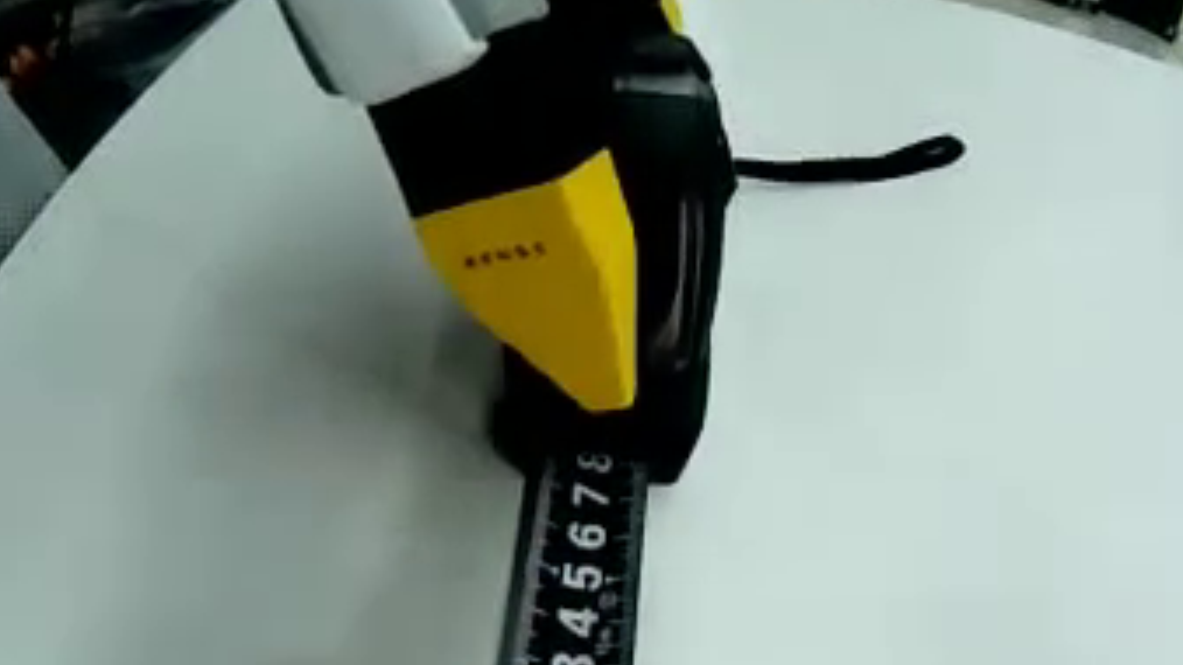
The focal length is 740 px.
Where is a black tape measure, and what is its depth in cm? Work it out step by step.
Pixel: (575, 568)
Opposite edges: (507, 643), (633, 651)
Span in the image = sqrt((633 - 507)^2 + (651 - 643)^2) = 126 px
Physical span ≈ 2.3 cm
Distance from the camera = focal length * physical span / span in the image = 740 * 2.3 / 126 = 13.5 cm
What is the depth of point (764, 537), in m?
0.161
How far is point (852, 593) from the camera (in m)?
0.151
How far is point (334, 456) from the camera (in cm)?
17.4
